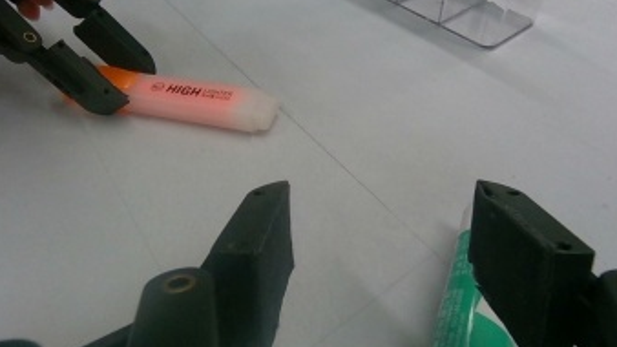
Question: What does the orange-capped highlighter at [229, 106] measure lengthwise?
Answer: 8.5 cm

Question: From the camera, how far is the orange-capped highlighter at [229, 106]?
Answer: 20.5 cm

Question: Teleop here, how wide is the orange-capped highlighter at [229, 106] so I can set the jaws?
Answer: 2.1 cm

